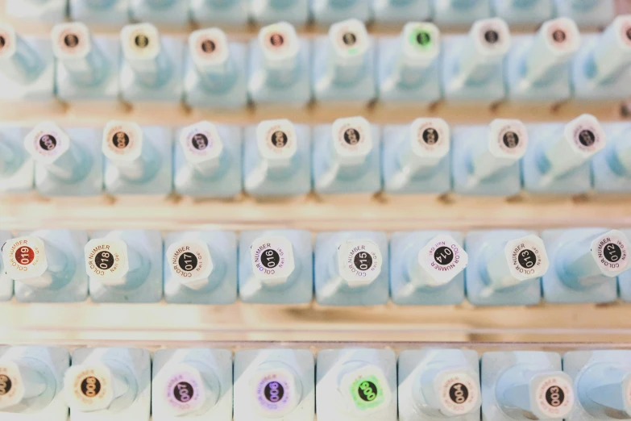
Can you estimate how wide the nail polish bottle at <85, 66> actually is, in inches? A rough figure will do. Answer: Roughly 1 inch.
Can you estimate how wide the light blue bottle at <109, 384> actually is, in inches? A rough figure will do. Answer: Roughly 1 inch.
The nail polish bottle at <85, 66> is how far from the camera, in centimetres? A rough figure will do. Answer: It's 27 centimetres away.
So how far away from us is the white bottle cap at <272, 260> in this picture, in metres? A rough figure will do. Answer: 0.26 metres.
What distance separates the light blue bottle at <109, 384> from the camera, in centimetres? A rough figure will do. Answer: 25 centimetres from the camera.
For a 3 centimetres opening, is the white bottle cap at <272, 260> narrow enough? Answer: Yes.
